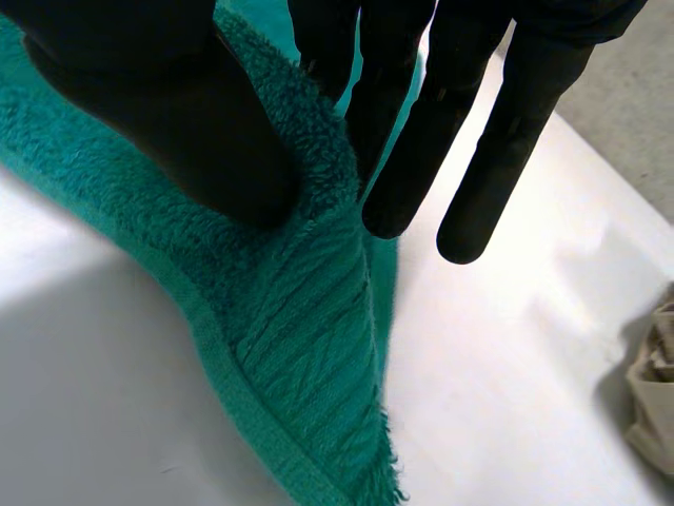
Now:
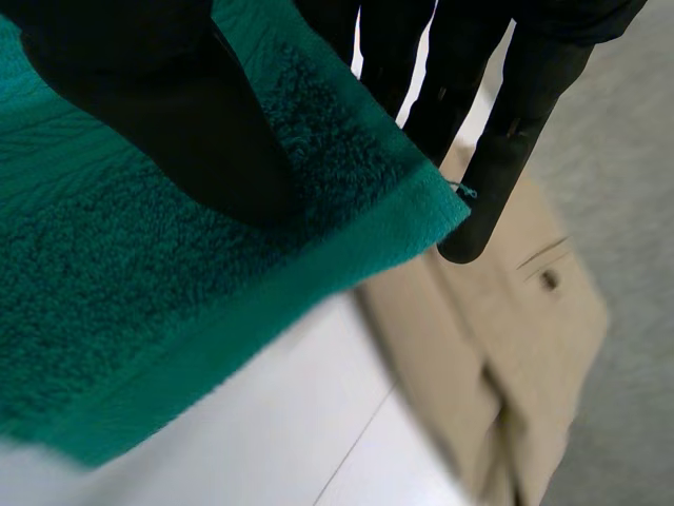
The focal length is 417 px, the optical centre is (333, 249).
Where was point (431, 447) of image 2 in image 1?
out of view
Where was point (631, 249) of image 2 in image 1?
out of view
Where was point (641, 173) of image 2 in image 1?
out of view
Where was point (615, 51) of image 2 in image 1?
out of view
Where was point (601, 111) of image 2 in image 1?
out of view
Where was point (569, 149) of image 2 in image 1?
out of view
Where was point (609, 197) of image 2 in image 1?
out of view
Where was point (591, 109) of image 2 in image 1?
out of view
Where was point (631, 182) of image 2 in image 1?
out of view
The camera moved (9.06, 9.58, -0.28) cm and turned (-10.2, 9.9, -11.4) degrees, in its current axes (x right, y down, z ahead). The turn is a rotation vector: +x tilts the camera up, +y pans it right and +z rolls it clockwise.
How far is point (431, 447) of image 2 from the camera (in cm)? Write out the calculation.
In image 1: out of view, so can't triangulate
Depth by eye ≈ 25.0 cm
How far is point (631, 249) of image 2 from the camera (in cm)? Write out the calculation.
In image 1: out of view, so can't triangulate
Depth by eye ≈ 56.6 cm
